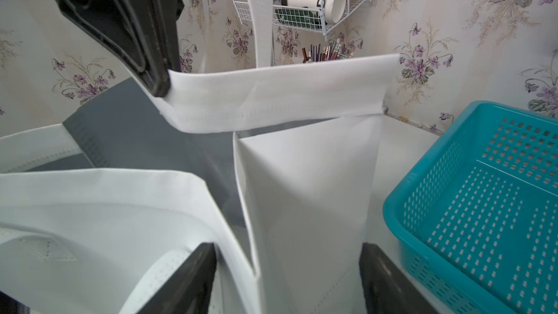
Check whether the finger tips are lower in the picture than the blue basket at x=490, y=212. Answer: yes
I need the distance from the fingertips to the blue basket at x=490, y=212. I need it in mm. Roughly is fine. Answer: around 420 millimetres
